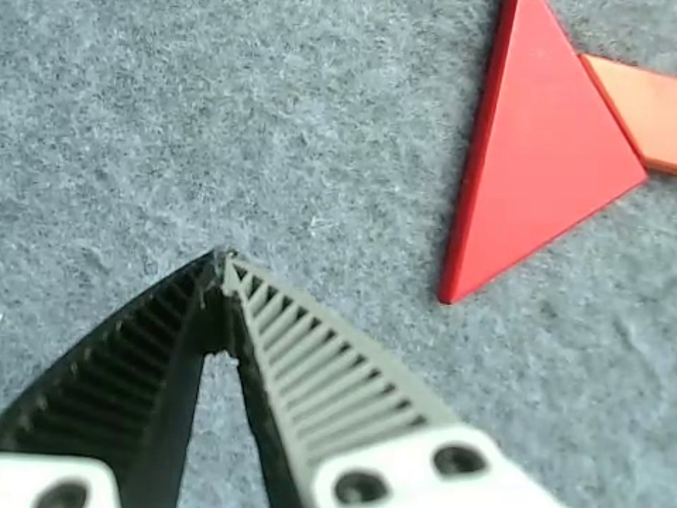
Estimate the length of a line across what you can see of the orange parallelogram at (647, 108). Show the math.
True size: about 2.3 cm
Edges: (637, 149), (657, 73)
Size in the image = sqrt((657 - 637)^2 + (149 - 73)^2) = 79 px
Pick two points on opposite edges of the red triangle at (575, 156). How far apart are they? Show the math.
True size: about 4.8 cm
Edges: (475, 134), (645, 172)
Size in the image = sqrt((645 - 475)^2 + (172 - 134)^2) = 174 px
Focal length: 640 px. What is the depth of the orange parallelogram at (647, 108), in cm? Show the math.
Depth = focal length * true size / size in the image = 640 * 2.3 / 79 = 18.6 cm
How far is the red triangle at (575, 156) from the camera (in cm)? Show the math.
Depth = focal length * true size / size in the image = 640 * 4.8 / 174 = 17.7 cm
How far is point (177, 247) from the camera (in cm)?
16.7
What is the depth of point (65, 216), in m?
0.165
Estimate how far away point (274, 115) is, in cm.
17.4
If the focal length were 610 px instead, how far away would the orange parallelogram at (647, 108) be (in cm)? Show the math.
Depth = focal length * true size / size in the image = 610 * 2.3 / 79 = 17.8 cm
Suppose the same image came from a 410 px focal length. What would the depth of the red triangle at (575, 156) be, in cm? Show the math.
Depth = focal length * true size / size in the image = 410 * 4.8 / 174 = 11.3 cm
